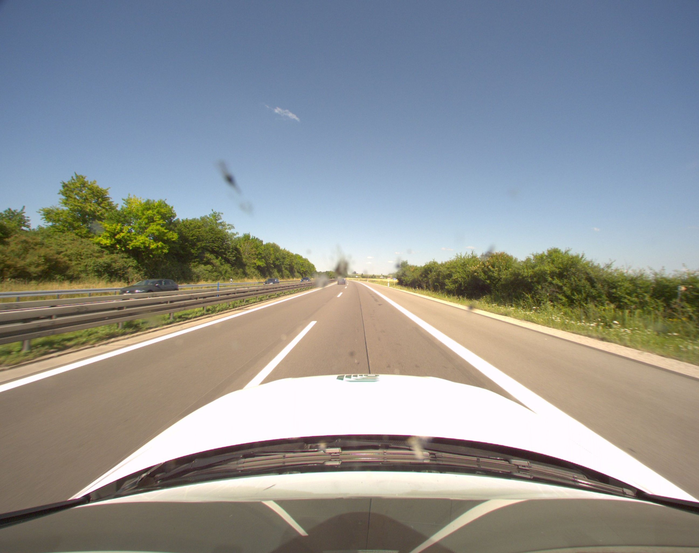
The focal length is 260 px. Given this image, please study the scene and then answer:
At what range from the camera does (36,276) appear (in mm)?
20110

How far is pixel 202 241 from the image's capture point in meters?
42.0

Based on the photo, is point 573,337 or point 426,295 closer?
point 573,337

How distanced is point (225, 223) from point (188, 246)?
44.4 ft

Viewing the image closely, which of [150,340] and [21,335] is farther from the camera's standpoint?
[150,340]

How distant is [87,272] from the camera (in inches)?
976

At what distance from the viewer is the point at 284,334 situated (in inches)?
277

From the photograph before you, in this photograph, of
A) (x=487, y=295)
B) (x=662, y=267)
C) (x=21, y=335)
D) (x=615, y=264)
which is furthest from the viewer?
(x=487, y=295)

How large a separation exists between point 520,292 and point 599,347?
387 inches

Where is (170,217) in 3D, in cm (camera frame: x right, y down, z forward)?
(-2274, -698, 3232)

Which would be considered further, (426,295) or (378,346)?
(426,295)

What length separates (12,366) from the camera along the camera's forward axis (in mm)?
4674

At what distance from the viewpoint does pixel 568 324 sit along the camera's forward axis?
9.23 metres

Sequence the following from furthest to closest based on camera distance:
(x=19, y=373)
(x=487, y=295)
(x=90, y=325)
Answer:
(x=487, y=295), (x=90, y=325), (x=19, y=373)

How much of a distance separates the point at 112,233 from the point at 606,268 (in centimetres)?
3948

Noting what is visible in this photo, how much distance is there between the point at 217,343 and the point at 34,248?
89.1 feet

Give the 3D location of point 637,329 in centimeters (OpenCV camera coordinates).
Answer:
(826, 156, 762)

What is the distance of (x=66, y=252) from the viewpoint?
23.8m

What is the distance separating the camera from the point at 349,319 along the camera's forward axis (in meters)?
9.38

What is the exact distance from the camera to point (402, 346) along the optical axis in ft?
18.6

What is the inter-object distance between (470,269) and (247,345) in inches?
629

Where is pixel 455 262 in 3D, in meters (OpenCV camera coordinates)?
(8.27, -1.02, 21.48)

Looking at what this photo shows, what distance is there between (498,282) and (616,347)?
11351 millimetres
